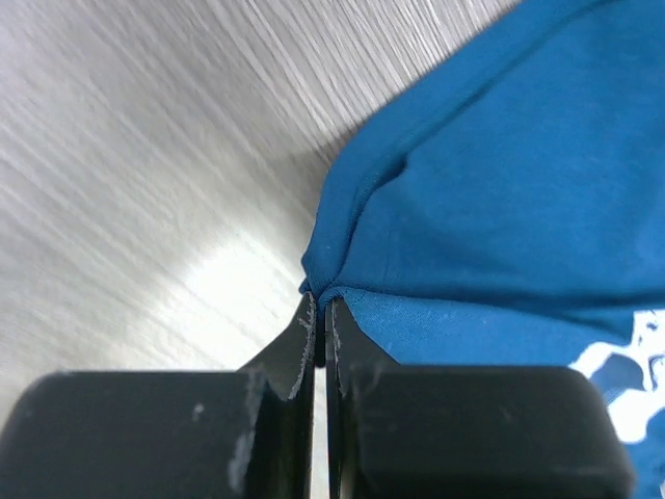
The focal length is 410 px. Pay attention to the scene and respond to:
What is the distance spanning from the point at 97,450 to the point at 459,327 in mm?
259

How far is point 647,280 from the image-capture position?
0.293 metres

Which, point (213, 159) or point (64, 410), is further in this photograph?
point (213, 159)

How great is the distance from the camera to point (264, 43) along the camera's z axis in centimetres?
17.2

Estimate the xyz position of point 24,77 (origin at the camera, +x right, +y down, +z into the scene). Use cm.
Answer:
(-11.8, -6.7, 15.4)

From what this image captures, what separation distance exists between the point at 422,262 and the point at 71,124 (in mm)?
187

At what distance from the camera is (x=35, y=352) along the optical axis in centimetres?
20.4

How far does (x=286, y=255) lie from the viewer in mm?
220

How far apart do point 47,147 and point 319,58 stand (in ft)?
0.396

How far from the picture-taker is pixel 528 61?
0.681 ft

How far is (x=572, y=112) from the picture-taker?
0.227 m

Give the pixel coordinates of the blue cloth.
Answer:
(499, 198)

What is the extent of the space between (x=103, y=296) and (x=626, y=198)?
31.3 centimetres

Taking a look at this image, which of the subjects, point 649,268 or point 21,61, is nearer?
point 21,61

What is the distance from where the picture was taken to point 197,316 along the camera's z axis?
0.221 meters

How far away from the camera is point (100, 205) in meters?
0.182

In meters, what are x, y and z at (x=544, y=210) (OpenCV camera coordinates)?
(0.130, -0.025, 0.250)

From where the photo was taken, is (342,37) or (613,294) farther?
(613,294)
